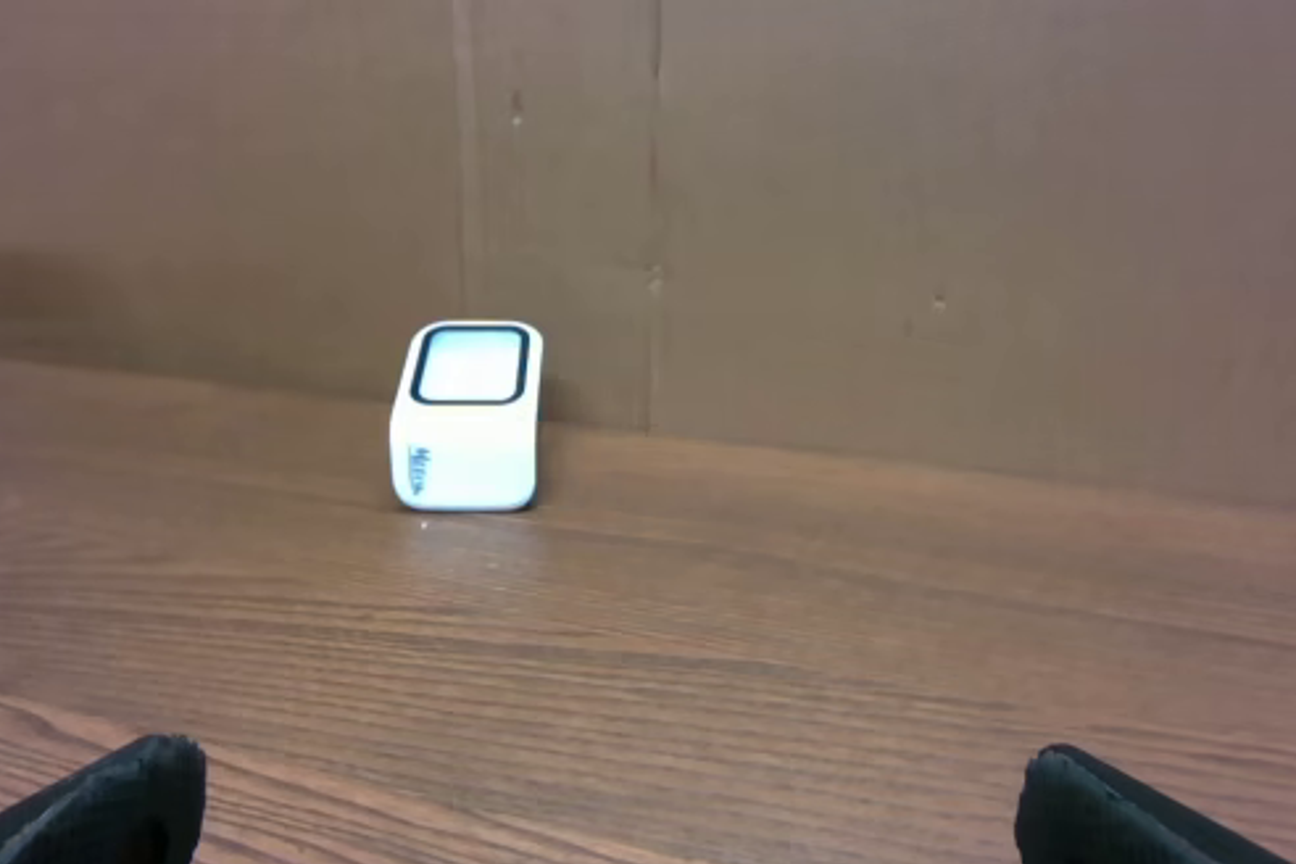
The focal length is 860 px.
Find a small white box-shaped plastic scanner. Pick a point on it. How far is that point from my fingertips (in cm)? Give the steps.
Where the fingertips would meet: pixel (611, 784), depth ≈ 9.5 cm
Small white box-shaped plastic scanner: pixel (467, 406), depth ≈ 52.5 cm
Forward = object depth − fingertip depth = 52.5 − 9.5 = 43.0 cm
Right of the fingertips ≈ -8.9 cm
Down from the fingertips ≈ -7.4 cm
Total distance = √(forward² + right² + down²) = √(43.0² + (-8.9)² + (-7.4)²) = 44.5 cm
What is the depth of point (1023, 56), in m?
0.49
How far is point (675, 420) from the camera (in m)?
0.65
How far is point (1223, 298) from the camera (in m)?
0.51
